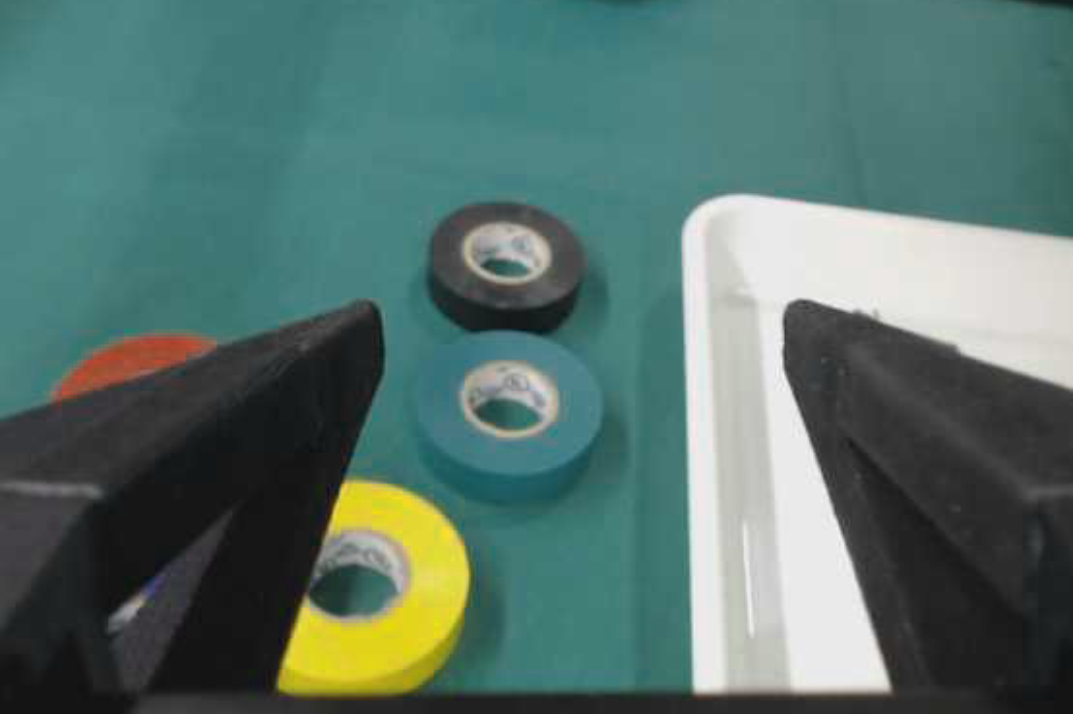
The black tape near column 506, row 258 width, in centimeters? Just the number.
6.2
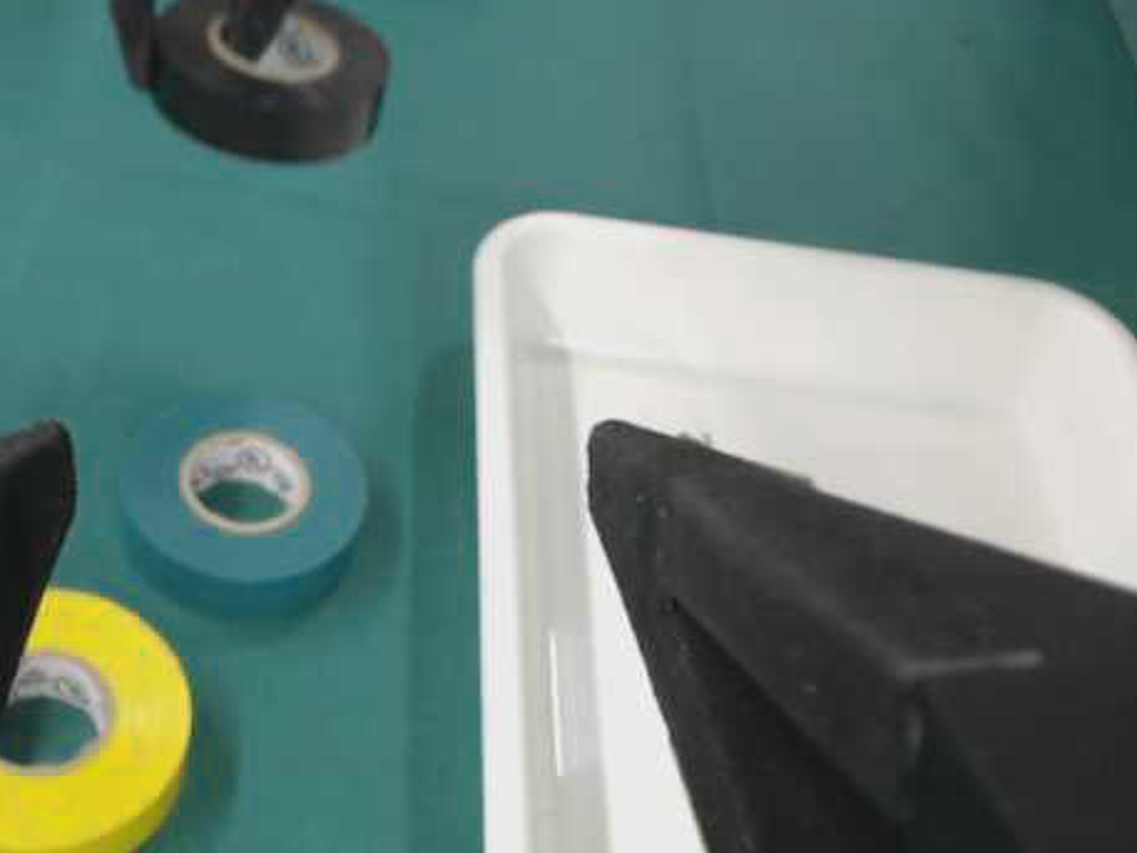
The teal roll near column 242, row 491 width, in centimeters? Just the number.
6.7
